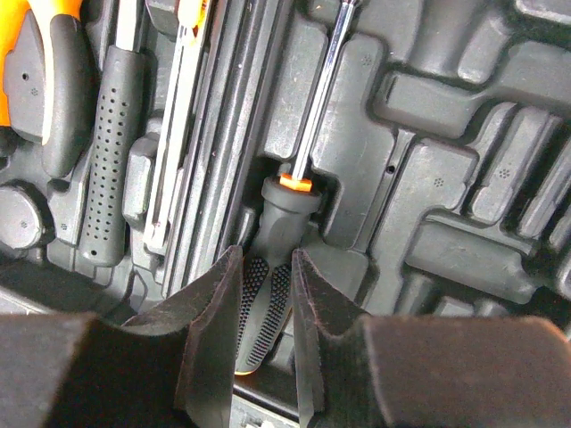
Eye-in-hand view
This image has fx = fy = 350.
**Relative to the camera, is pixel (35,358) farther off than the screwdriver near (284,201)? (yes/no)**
no

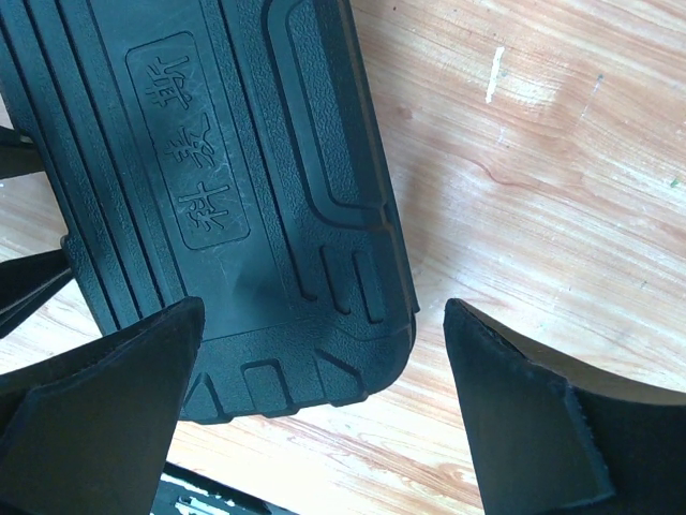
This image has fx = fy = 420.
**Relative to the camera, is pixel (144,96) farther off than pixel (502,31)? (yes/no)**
no

